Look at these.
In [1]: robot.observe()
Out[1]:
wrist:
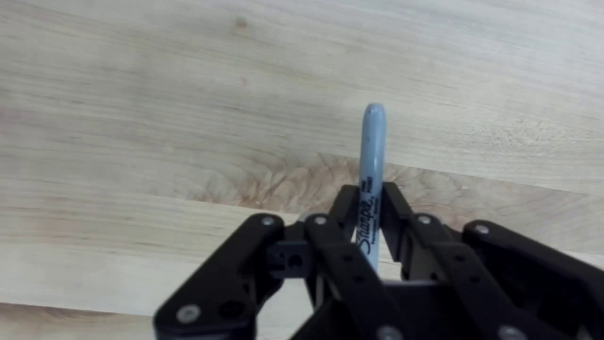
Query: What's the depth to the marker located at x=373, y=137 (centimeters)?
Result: around 16.0 centimeters
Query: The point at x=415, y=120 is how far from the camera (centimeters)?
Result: around 21.7 centimeters
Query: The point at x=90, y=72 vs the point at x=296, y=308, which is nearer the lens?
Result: the point at x=90, y=72
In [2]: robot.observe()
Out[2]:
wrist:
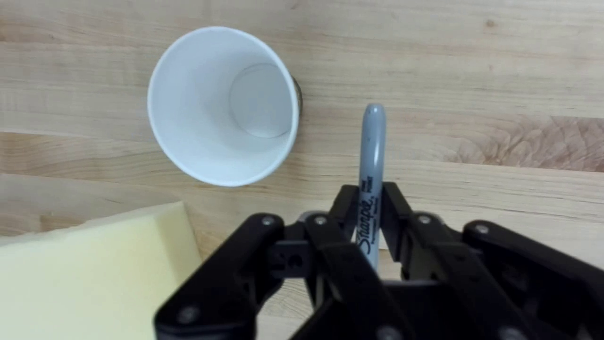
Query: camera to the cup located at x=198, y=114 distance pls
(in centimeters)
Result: around 24.6 centimeters
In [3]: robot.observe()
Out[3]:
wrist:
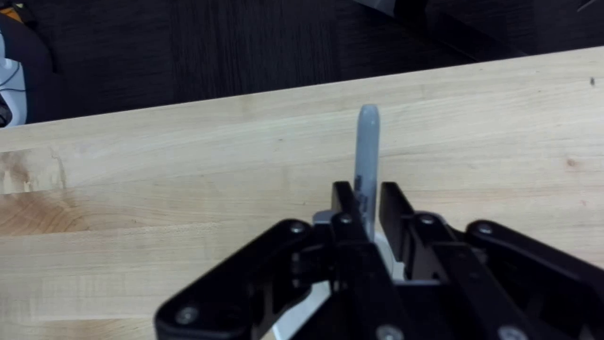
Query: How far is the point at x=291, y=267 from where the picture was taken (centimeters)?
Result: around 11.6 centimeters
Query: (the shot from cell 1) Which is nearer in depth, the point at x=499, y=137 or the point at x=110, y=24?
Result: the point at x=110, y=24
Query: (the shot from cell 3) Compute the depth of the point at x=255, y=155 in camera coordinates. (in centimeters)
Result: around 30.6 centimeters
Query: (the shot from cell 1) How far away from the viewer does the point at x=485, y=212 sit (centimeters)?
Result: around 23.6 centimeters
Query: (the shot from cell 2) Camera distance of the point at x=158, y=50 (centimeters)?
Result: around 30.2 centimeters
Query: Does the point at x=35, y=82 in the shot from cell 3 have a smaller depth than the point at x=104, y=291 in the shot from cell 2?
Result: no
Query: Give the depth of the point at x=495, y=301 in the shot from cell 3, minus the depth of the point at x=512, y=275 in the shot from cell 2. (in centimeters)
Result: -3.1 centimeters
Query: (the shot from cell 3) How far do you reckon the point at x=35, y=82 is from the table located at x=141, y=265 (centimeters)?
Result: around 125.2 centimeters
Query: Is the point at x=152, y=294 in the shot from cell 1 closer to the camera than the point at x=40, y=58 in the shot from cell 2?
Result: yes
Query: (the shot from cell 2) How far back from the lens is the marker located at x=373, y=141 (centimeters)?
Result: around 16.0 centimeters
